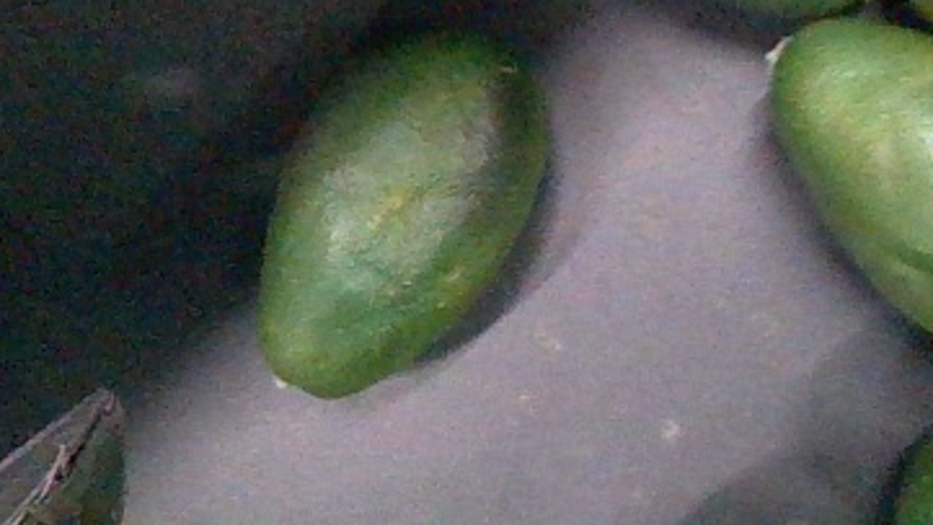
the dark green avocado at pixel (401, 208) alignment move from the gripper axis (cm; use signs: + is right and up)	-2.2, -4.3
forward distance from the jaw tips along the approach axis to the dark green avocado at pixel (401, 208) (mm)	119
